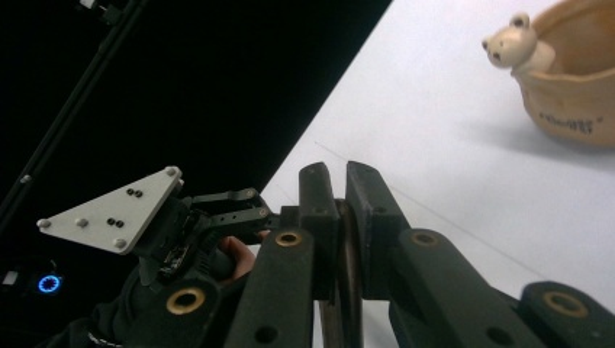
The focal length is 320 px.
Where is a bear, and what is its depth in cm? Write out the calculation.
Position in the image: (515, 48)
Endpoints: (502, 29), (534, 70)
Apparent size = sqrt((534 - 502)^2 + (70 - 29)^2) = 52 px
Real size ≈ 3.2 cm
Depth = focal length * real size / apparent size = 320 * 3.2 / 52 = 19.7 cm
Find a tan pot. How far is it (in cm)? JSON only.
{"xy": [569, 92], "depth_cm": 18.2}
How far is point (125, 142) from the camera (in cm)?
98.1
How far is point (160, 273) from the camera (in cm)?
22.2
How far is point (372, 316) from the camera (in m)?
0.289
